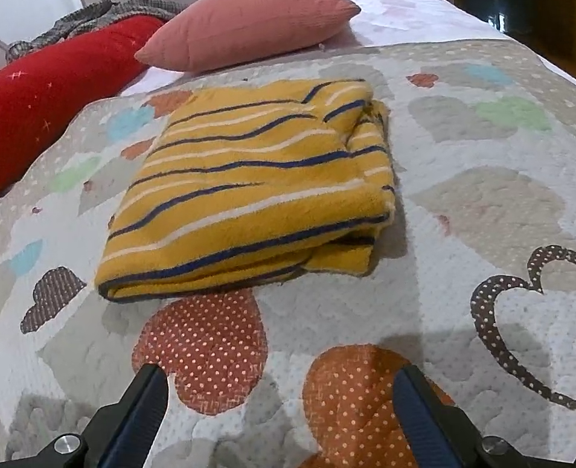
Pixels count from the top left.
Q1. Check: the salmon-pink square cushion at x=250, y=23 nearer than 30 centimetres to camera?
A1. No

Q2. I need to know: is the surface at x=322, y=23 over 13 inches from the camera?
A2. Yes

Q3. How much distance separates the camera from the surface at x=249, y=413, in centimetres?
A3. Estimated at 16 centimetres.

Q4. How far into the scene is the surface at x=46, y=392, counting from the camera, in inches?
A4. I'd say 7 inches.

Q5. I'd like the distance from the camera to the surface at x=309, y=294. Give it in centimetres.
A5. It's 21 centimetres away.

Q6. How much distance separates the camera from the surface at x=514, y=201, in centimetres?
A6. Maybe 23 centimetres.

